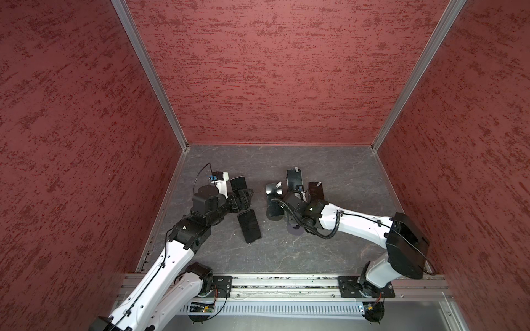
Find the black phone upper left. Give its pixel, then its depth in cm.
(236, 183), 91.2 cm
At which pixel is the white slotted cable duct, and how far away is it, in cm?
(204, 310), 72.9 cm
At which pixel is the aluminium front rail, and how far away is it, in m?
(243, 286), 0.770 m
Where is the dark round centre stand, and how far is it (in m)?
(275, 218), 0.924 m
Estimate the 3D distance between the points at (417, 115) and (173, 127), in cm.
124.9
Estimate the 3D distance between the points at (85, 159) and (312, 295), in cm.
88.4
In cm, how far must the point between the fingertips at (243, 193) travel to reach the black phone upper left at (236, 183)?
16.8
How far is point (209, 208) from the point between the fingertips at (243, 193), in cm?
20.5
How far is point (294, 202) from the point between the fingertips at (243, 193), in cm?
20.5
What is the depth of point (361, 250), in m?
0.850
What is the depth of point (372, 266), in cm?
62.7
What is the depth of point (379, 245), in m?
0.483
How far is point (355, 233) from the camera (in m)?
0.517
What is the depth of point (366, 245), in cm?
86.0
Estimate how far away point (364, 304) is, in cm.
73.2
